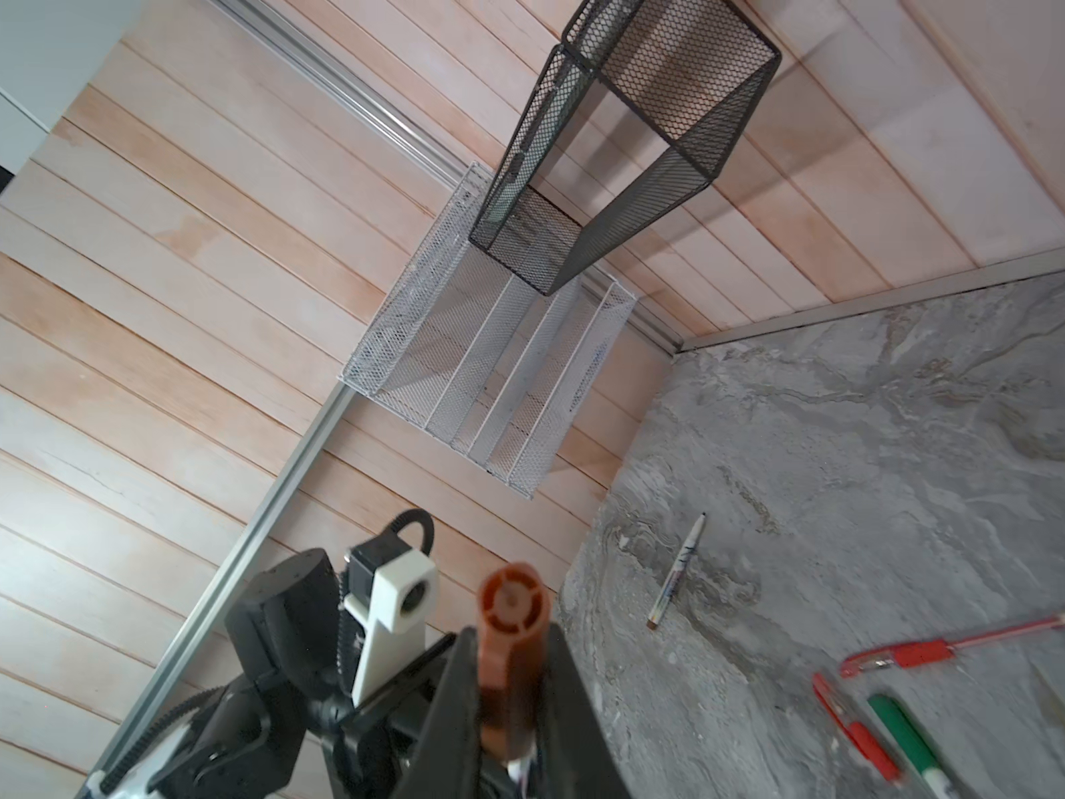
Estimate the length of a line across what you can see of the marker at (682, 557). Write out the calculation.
Actual size ≈ 13.1 cm
Edges: (649, 628), (704, 513)
Apparent size = √((704 − 649)² + (628 − 513)²) = 127 px
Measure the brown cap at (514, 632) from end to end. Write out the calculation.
Actual size ≈ 3.5 cm
Edges: (514, 563), (514, 759)
Apparent size = 759 − 563 = 196 px
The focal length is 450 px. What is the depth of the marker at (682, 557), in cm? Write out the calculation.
Distance = focal length × actual size ÷ apparent size = 450 × 13.1 ÷ 127 = 46.4 cm
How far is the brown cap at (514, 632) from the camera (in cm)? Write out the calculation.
Distance = focal length × actual size ÷ apparent size = 450 × 3.5 ÷ 196 = 8.0 cm
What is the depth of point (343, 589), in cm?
26.9
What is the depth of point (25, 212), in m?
0.600
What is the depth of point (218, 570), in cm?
61.8
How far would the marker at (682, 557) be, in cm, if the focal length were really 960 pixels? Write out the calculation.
Distance = focal length × actual size ÷ apparent size = 960 × 13.1 ÷ 127 = 99.0 cm
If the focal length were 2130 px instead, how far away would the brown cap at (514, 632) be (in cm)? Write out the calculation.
Distance = focal length × actual size ÷ apparent size = 2130 × 3.5 ÷ 196 = 38.0 cm
